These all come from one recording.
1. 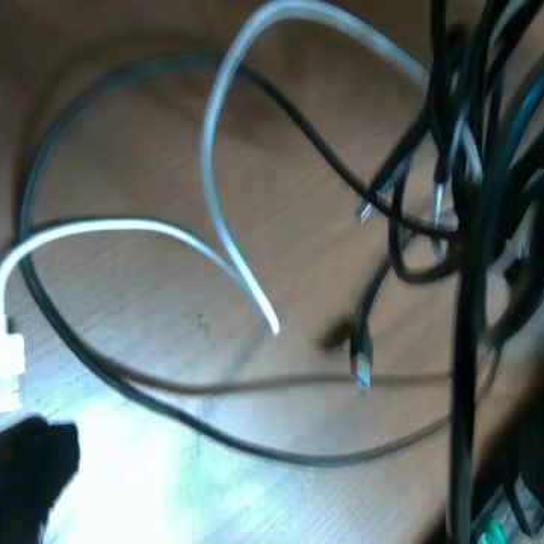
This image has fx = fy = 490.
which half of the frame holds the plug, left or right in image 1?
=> left
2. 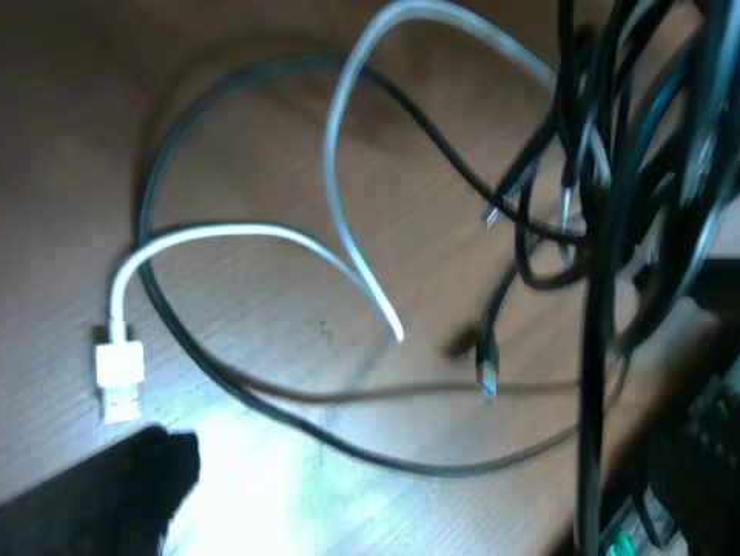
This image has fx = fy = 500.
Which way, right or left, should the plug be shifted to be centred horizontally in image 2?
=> right
